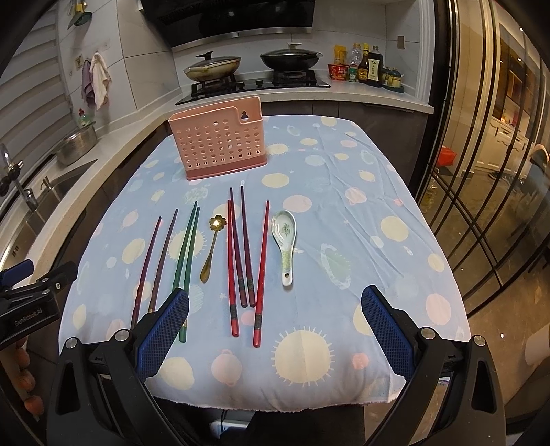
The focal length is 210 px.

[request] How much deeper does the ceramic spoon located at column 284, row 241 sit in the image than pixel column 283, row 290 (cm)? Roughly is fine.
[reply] Approximately 5 cm.
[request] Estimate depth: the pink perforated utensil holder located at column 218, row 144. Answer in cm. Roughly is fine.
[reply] Approximately 39 cm.
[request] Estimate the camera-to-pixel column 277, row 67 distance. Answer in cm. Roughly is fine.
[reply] Approximately 86 cm.
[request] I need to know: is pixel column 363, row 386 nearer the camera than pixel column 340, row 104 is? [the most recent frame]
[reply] Yes.
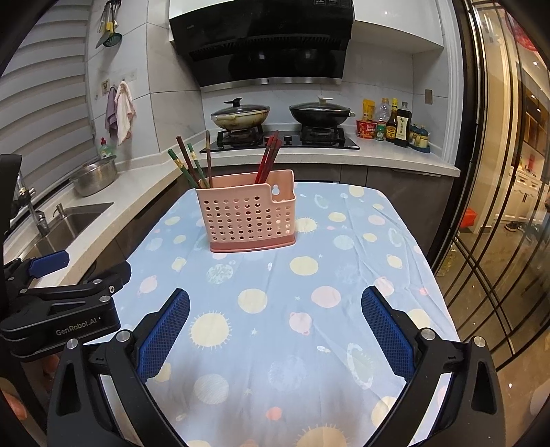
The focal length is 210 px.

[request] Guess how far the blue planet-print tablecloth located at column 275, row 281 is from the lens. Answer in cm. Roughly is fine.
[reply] Approximately 37 cm.
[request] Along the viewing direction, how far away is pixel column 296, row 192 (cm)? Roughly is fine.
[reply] Approximately 63 cm.
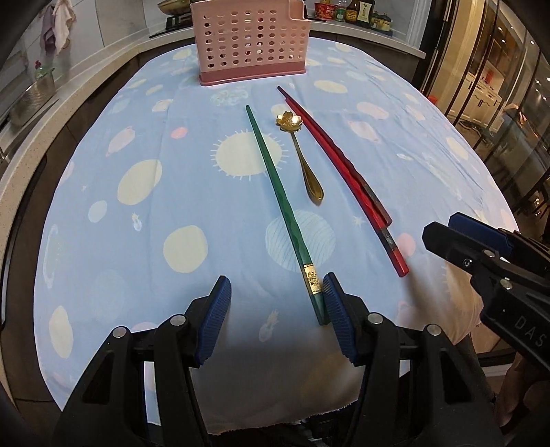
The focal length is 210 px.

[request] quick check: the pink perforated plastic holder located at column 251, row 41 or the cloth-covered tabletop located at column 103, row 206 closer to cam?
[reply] The cloth-covered tabletop.
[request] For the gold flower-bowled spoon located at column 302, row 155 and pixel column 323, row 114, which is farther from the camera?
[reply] Pixel column 323, row 114.
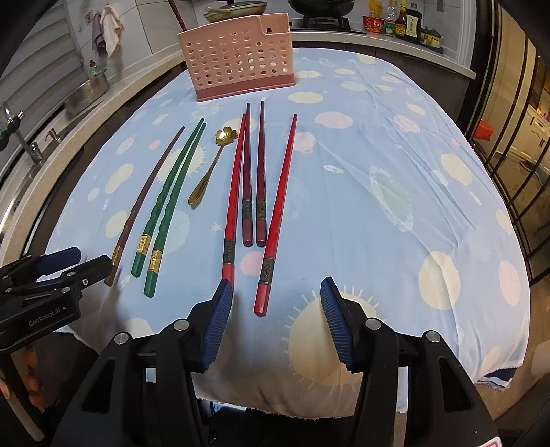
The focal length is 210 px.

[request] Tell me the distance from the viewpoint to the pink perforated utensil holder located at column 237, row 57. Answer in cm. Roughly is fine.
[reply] Approximately 26 cm.
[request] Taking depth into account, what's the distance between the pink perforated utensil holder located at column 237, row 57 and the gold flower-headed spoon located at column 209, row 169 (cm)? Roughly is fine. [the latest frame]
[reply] Approximately 22 cm.
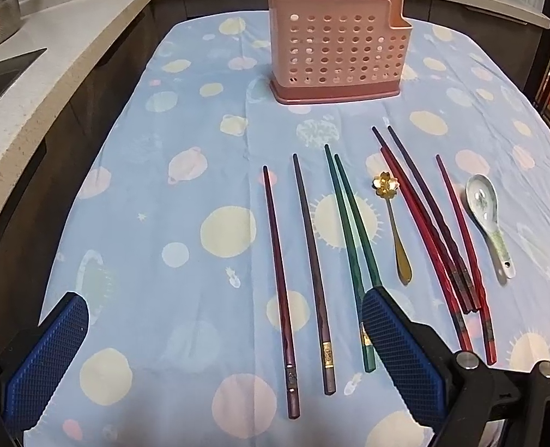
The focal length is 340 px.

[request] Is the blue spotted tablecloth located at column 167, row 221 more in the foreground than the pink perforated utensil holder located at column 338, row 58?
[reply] Yes.
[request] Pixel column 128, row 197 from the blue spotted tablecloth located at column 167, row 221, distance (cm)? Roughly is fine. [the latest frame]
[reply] Approximately 6 cm.
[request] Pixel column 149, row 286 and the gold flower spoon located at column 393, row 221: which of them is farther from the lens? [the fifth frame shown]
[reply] The gold flower spoon located at column 393, row 221.
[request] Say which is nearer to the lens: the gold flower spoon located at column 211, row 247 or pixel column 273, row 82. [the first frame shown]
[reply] The gold flower spoon located at column 211, row 247.
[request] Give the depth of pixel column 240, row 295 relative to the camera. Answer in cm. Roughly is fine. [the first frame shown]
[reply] Approximately 25 cm.
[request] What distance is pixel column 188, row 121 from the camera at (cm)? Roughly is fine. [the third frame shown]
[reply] Approximately 21 cm.
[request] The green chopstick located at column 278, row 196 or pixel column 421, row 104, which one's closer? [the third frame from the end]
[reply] The green chopstick located at column 278, row 196.
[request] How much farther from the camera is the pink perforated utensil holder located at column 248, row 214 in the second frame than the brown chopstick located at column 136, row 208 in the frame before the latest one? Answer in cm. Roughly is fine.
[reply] 18 cm.
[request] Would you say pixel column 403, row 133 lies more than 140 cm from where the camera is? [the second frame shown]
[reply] No.
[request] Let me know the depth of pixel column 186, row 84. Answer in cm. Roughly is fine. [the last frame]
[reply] Approximately 44 cm.
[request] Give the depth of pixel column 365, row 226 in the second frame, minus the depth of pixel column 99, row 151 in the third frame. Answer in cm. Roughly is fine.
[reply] 30 cm.
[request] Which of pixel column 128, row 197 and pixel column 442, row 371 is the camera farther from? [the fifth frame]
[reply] Pixel column 128, row 197.
